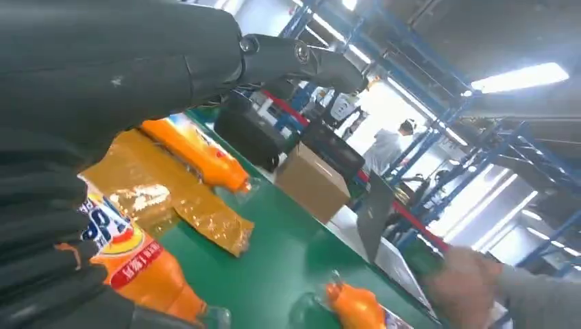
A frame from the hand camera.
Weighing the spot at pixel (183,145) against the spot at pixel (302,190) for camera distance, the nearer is the spot at pixel (183,145).
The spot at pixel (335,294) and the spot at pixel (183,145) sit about three hundred eighty-four millimetres from each other.
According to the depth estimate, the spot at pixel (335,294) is five hundred twenty-six millimetres from the camera.
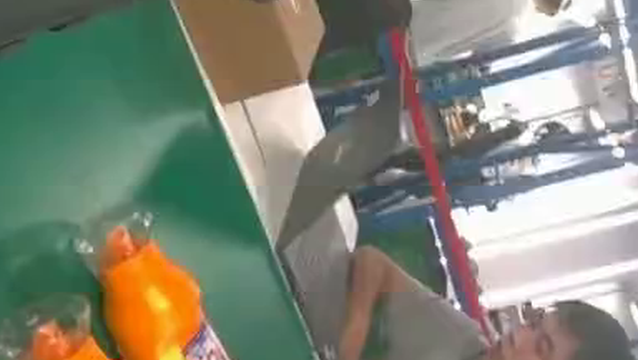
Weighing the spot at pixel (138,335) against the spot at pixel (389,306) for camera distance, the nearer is the spot at pixel (138,335).
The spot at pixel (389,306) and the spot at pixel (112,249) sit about eight hundred fifty-seven millimetres from each other.
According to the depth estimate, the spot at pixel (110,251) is six hundred nine millimetres from the camera.
